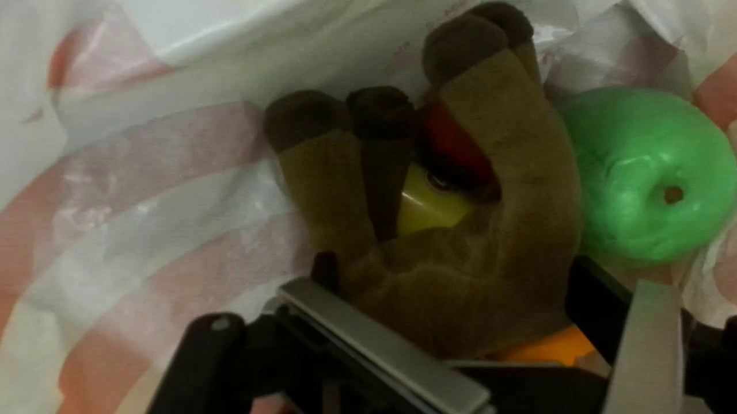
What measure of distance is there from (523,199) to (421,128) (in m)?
0.056

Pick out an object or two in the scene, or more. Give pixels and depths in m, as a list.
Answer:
- brown plush moose (489, 252): 0.143 m
- green apple (648, 179): 0.149 m

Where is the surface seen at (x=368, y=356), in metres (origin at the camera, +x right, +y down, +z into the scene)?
(0.000, 0.029, 0.085)

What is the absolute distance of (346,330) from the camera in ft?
0.307

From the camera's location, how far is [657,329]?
3.92 inches

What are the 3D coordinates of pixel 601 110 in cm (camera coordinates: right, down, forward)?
(8.9, -3.8, 16.2)

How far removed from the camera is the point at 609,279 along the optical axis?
0.457ft

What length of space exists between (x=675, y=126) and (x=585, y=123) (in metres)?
0.029

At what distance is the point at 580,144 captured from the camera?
0.527 ft

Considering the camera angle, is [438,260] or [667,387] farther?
[438,260]

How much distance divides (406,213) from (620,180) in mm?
78

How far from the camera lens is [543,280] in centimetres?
14.2

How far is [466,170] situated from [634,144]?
0.196 feet

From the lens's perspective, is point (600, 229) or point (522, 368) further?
point (600, 229)

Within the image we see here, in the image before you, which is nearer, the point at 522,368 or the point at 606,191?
the point at 522,368

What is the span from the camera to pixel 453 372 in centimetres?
7.9

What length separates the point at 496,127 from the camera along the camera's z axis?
13.8 centimetres

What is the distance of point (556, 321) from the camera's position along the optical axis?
0.485ft
